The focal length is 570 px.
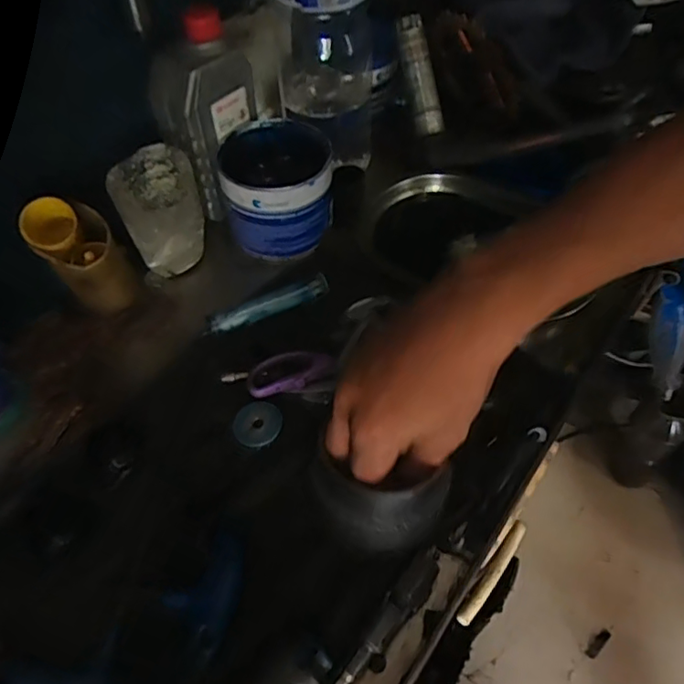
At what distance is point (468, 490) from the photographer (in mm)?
392

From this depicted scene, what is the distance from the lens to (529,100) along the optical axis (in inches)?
21.97

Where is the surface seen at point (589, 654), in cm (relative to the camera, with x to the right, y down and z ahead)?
(46.9, 59.2, 107.9)

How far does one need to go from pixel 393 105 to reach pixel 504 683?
101.9cm

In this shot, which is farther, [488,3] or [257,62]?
[488,3]

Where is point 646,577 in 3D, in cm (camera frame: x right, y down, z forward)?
(61.2, 47.4, 114.6)

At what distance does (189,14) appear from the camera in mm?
465

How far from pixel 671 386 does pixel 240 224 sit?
46.9 cm

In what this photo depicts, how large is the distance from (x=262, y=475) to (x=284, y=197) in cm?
23.3

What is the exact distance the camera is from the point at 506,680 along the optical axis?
3.470 feet

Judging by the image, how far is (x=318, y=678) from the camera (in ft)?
1.028

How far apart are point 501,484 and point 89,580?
11.00 inches

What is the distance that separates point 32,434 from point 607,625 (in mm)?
1112

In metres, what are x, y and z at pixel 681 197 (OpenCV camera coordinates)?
(0.176, -0.074, 0.294)

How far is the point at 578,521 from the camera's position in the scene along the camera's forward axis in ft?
3.966

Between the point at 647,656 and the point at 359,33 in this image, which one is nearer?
the point at 359,33

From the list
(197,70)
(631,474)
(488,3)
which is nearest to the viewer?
(197,70)

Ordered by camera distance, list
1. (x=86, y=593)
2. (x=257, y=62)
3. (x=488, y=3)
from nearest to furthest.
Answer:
(x=86, y=593)
(x=257, y=62)
(x=488, y=3)

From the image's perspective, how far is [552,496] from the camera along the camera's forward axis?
4.057 ft

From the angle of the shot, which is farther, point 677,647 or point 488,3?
point 677,647

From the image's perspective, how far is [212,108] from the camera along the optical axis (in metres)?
0.502

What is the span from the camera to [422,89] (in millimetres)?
578

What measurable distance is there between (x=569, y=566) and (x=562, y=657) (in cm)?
17.0
